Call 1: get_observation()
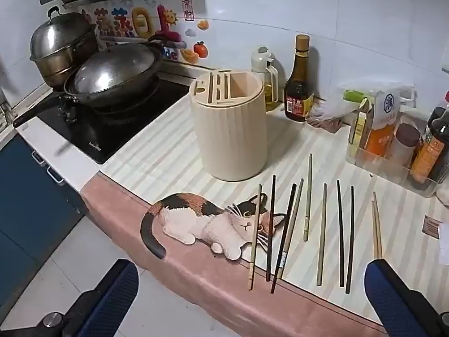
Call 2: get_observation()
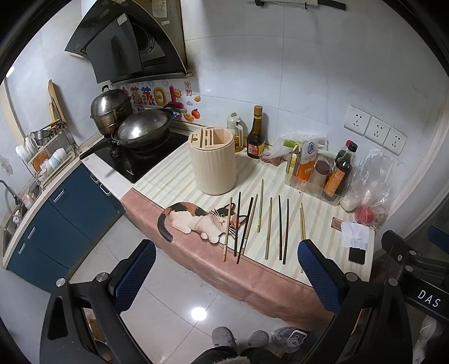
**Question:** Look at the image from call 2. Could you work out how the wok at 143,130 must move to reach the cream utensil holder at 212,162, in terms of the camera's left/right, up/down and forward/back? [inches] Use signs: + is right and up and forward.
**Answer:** 13.6, -7.9, -7.9

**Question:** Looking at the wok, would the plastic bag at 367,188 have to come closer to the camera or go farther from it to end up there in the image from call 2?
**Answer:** farther

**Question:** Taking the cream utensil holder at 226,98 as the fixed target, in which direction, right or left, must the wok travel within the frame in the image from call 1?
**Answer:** right

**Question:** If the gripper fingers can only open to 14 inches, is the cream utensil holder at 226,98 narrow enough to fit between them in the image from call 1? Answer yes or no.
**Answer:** yes

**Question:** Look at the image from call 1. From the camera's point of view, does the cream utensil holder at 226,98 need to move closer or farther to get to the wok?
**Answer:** farther

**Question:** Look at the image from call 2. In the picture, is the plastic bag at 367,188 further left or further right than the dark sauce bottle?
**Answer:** right

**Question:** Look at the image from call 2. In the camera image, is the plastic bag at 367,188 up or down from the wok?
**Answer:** down

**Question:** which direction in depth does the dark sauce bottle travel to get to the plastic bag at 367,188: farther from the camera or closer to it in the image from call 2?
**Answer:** closer

